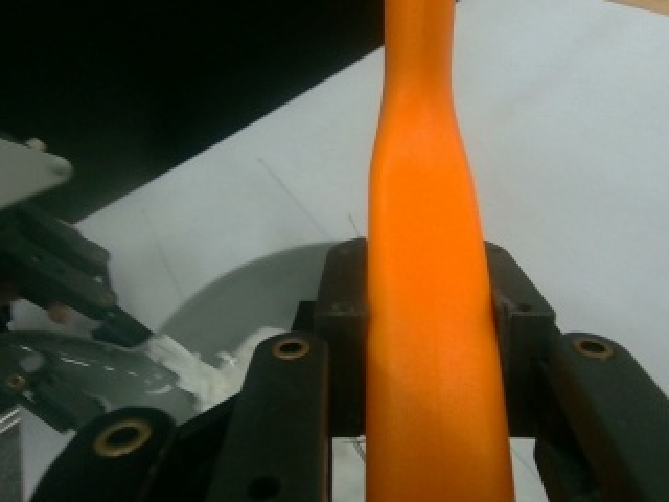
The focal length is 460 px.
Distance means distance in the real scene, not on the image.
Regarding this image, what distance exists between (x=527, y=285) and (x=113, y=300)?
0.204 m

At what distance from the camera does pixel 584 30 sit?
321 millimetres

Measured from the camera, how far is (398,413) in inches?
2.81

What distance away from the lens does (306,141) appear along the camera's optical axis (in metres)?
0.338

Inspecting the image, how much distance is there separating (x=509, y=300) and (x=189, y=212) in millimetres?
285

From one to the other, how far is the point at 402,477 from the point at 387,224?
0.045 metres

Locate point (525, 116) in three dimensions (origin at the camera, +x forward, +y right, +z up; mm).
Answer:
(285, 124, 88)

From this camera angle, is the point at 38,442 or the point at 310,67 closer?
the point at 38,442

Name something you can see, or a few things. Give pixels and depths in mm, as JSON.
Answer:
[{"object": "orange handle", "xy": [433, 314], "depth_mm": 78}]

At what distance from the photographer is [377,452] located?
2.80 inches

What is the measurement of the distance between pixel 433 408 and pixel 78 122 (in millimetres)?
368

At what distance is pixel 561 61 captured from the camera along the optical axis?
1.010ft

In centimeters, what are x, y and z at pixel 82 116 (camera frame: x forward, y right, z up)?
(35.0, -18.5, 10.0)

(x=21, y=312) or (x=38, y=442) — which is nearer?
(x=38, y=442)

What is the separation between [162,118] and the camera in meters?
0.369

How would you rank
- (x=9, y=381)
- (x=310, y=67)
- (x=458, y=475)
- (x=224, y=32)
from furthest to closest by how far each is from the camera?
(x=310, y=67), (x=224, y=32), (x=9, y=381), (x=458, y=475)

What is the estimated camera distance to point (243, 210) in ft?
1.024

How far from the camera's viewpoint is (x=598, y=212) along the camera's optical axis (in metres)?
0.226
